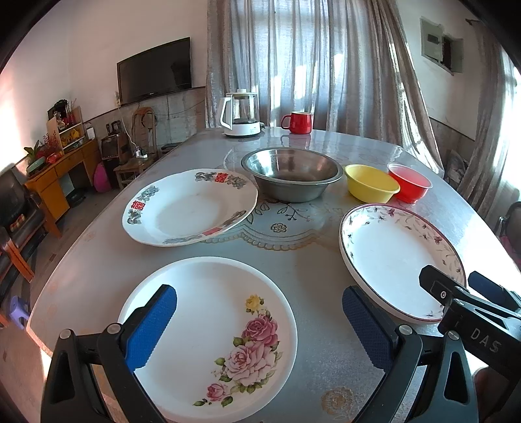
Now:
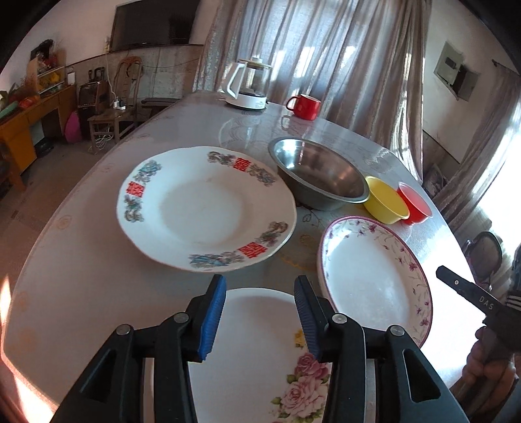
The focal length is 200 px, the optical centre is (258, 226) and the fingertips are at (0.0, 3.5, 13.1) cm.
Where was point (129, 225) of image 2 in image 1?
[129, 226]
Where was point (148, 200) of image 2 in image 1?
[147, 212]
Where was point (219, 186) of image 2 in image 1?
[205, 197]
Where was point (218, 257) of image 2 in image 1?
[185, 238]
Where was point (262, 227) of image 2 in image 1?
[228, 217]
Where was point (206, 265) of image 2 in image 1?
[174, 242]
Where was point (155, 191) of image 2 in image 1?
[154, 206]
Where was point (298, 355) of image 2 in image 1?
[248, 320]
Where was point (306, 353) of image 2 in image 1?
[257, 318]
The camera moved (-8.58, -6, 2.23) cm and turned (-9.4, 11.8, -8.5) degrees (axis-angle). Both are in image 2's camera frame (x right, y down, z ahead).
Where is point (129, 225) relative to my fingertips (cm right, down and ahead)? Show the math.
Match in image 1: (129, 226)
Lens distortion: too large to triangulate
Estimated depth ≈ 15.0 cm
Right of the camera ≈ -11.4 cm
Down from the camera ≈ -0.1 cm
From the fingertips = (right, down, depth) - fingertips = (-11.4, -0.1, 15.0) - (0.0, 3.5, 13.1) = (-11.4, -3.6, 1.9) cm
Between the fingers? no
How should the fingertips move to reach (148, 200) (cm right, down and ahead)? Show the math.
Match in image 1: (147, 212)
Lens distortion: too large to triangulate
Estimated depth ≈ 19.2 cm
Right of the camera ≈ -12.0 cm
Down from the camera ≈ -2.8 cm
From the fingertips = (right, down, depth) - fingertips = (-12.0, -2.8, 19.2) - (0.0, 3.5, 13.1) = (-12.0, -6.3, 6.1) cm
Between the fingers? no
